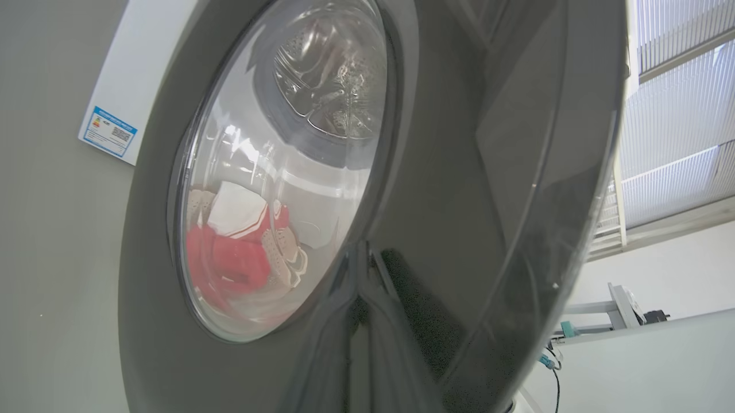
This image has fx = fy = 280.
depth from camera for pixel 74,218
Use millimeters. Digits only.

447

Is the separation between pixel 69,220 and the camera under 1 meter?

Yes.

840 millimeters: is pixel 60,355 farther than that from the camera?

No.

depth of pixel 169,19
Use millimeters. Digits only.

338

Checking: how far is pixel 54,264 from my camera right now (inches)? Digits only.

16.1

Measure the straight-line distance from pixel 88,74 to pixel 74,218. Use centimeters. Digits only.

27.5

